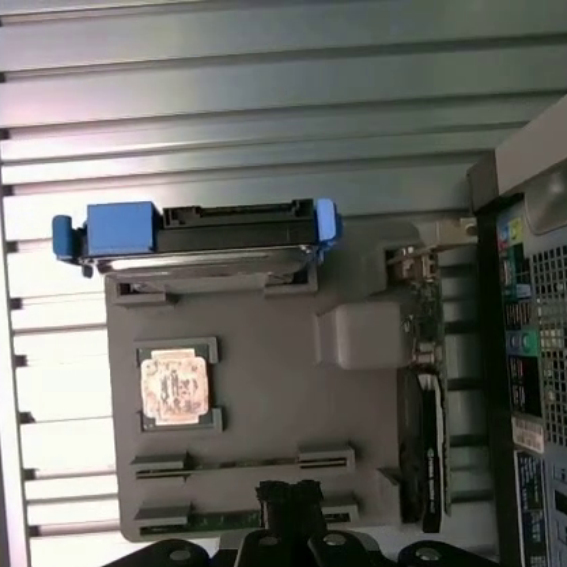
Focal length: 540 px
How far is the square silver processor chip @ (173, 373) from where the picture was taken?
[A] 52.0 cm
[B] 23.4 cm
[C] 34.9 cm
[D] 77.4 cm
C

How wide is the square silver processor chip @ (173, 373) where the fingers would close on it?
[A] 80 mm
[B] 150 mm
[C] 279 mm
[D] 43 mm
D

